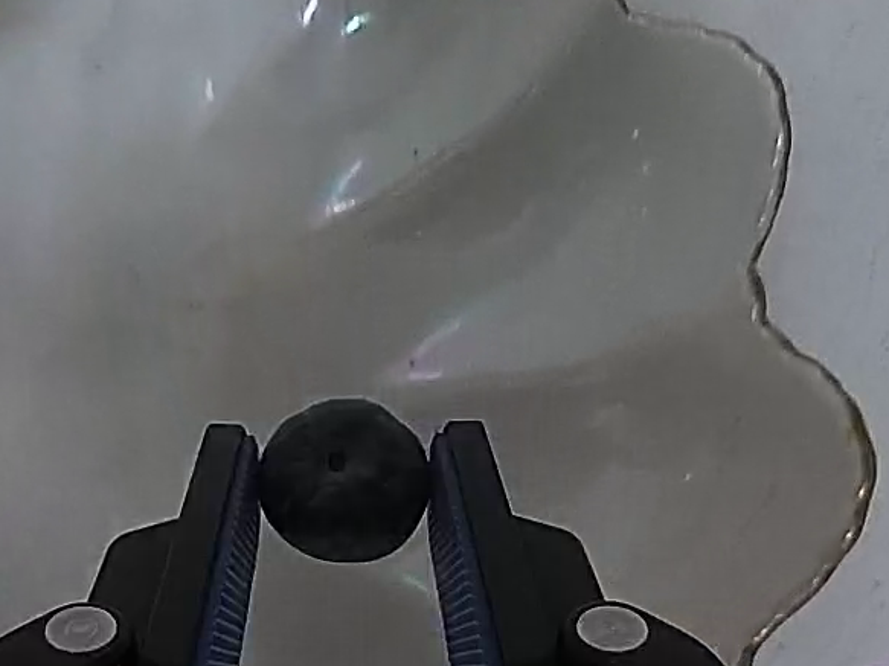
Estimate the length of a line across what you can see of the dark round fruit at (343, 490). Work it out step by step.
True span ≈ 2.2 cm
Opposite edges: (343, 398), (343, 561)
Apparent span = 561 − 398 = 163 px
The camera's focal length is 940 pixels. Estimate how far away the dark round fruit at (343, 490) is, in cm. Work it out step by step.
Distance = focal length × true span ÷ apparent span = 940 × 2.2 ÷ 163 = 12.7 cm
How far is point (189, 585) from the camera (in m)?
0.087
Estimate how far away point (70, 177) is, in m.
0.198
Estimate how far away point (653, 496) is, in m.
0.138
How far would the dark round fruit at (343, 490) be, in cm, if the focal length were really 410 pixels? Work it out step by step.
Distance = focal length × true span ÷ apparent span = 410 × 2.2 ÷ 163 = 5.5 cm
